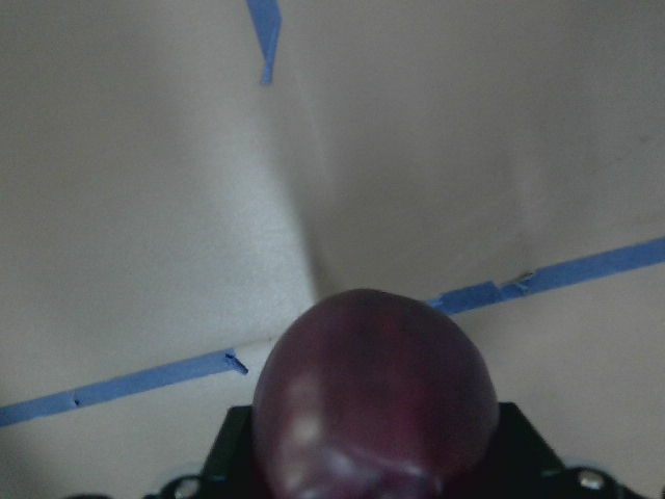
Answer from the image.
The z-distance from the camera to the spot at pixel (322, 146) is 17.6cm.
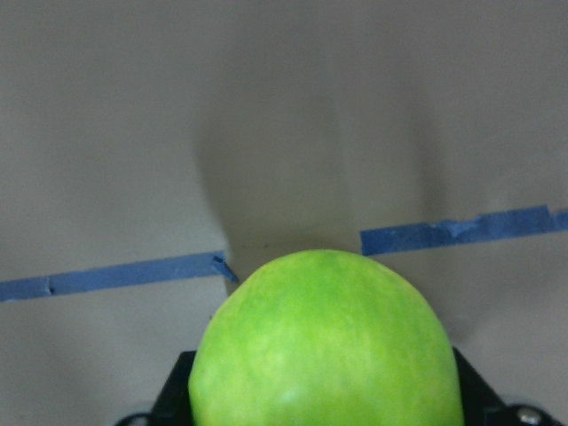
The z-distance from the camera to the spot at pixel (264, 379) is 10.9cm.
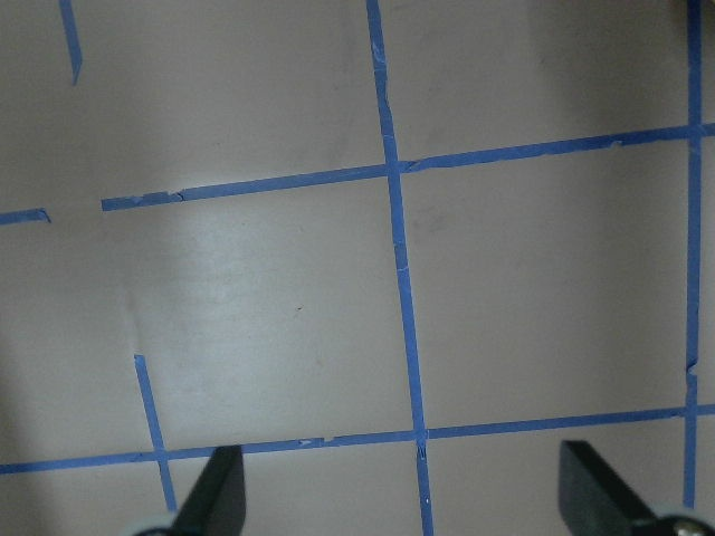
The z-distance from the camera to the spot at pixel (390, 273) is 43.9cm.
